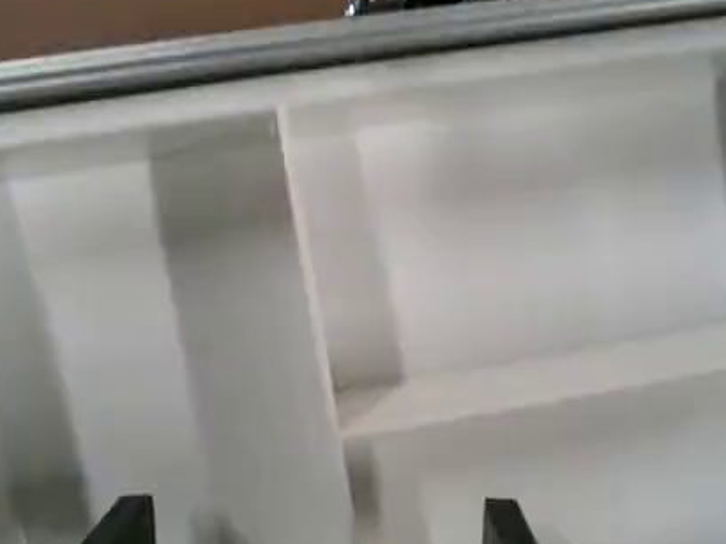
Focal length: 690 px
- the spot at <393, 532> depth from viewpoint: 171 mm.
- the partition at <495, 302> depth from viewpoint: 171 mm.
- the spot at <16, 4> depth from viewpoint: 231 mm.
- the spot at <147, 324> depth from viewpoint: 165 mm.
- the spot at <601, 122> depth from viewpoint: 171 mm.
- the spot at <71, 350> depth from viewpoint: 163 mm.
- d(the partition at <495, 302>, the spot at <601, 122>): 52 mm.
- viewer distance to the spot at <53, 45>: 233 mm.
